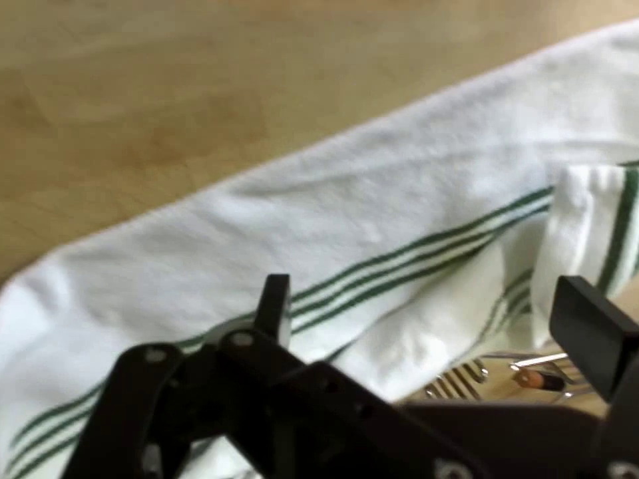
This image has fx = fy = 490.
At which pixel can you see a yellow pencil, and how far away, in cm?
not in the image
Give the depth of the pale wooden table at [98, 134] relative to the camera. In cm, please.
18.1
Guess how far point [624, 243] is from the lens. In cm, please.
23.2
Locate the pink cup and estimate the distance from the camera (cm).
no pink cup visible
